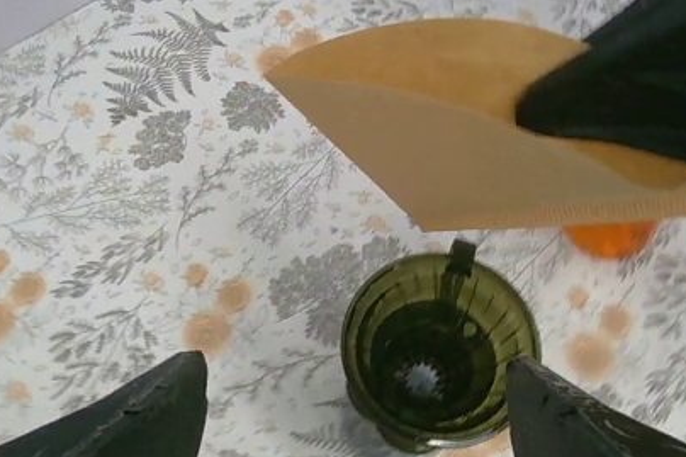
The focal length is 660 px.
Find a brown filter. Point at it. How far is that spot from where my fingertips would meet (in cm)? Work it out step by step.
Where the fingertips would meet: pixel (352, 364), depth ≈ 14.9 cm
Brown filter: pixel (413, 97), depth ≈ 18.9 cm
Forward = object depth - fingertip depth = 18.9 - 14.9 = 4.0 cm
Right of the fingertips ≈ 1.7 cm
Down from the fingertips ≈ -7.1 cm
Straight-line distance = sqrt(forward^2 + right^2 + down^2) = sqrt(4.0^2 + 1.7^2 + (-7.1)^2) = 8.3 cm
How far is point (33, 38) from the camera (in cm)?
66.1
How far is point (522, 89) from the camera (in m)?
0.196
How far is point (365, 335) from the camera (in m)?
0.368
